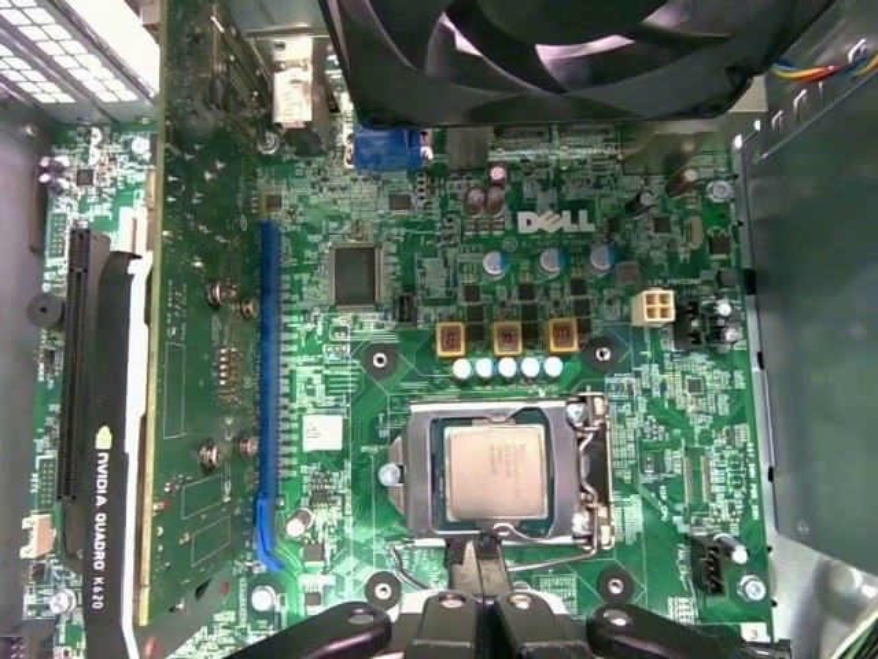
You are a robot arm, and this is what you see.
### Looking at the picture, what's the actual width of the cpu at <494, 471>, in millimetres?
32mm.

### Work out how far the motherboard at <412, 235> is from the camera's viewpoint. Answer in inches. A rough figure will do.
7in.

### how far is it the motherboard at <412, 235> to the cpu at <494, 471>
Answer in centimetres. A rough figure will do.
8cm.

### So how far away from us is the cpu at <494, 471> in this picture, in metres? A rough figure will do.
0.17m.

